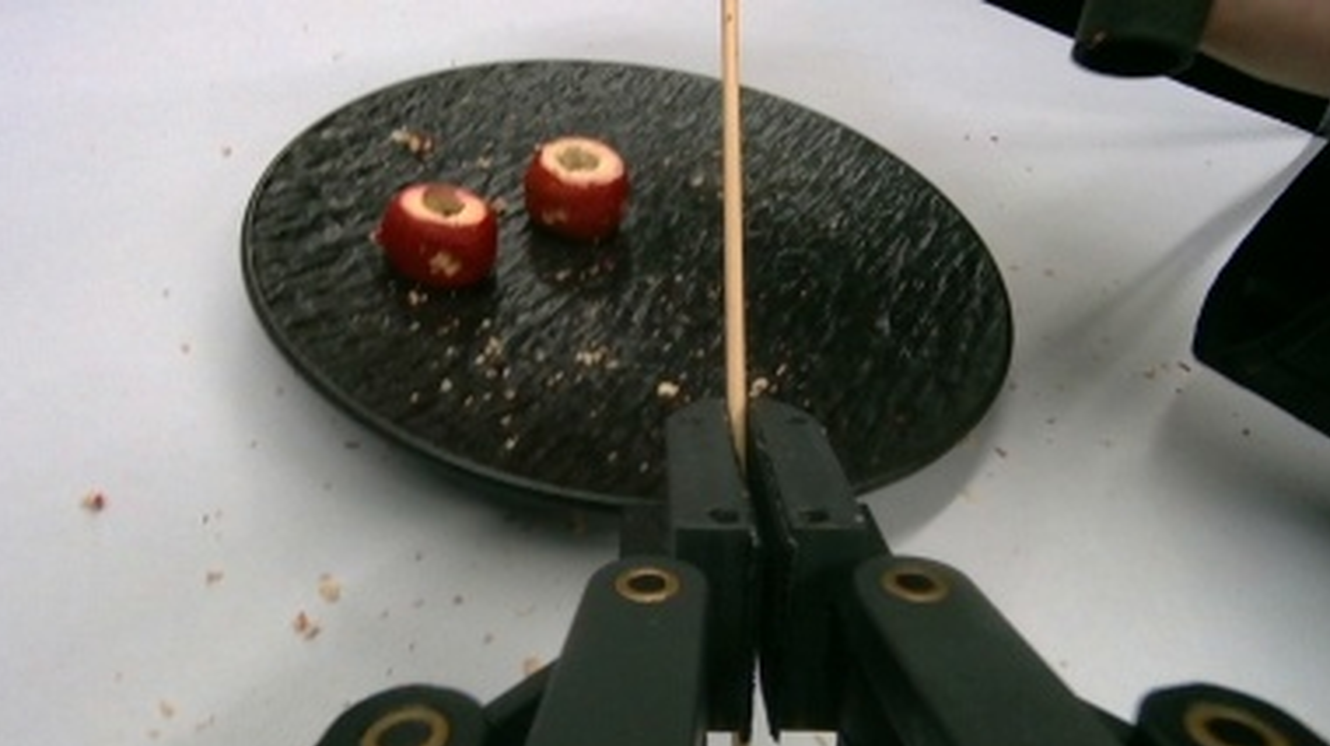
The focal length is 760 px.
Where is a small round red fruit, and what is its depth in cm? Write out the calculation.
Pixel: (579, 169)
Edges: (526, 189), (628, 189)
Size in the image = 628 - 526 = 102 px
Actual size ≈ 2.9 cm
Distance from the camera = focal length * actual size / size in the image = 760 * 2.9 / 102 = 21.6 cm
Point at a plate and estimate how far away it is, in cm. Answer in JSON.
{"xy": [519, 376], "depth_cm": 17.9}
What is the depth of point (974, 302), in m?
0.21
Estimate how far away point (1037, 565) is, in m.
0.18
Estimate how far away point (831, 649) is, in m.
0.08
